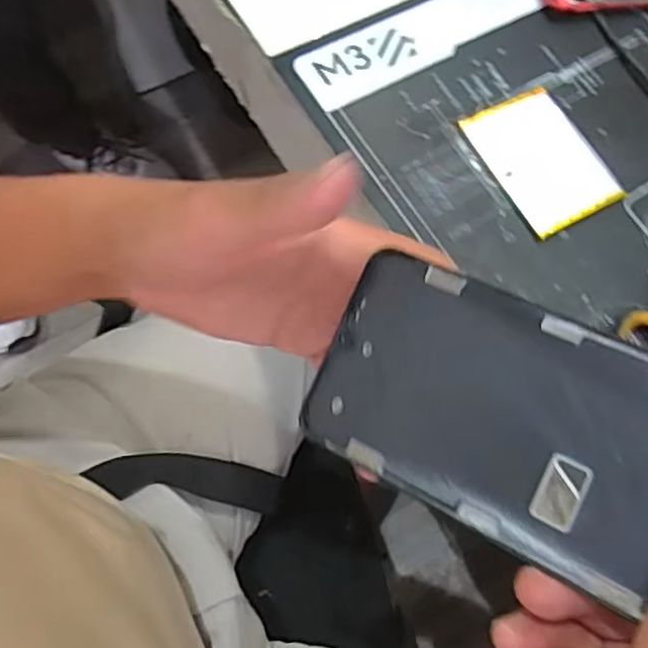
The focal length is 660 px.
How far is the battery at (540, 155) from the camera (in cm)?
39.6
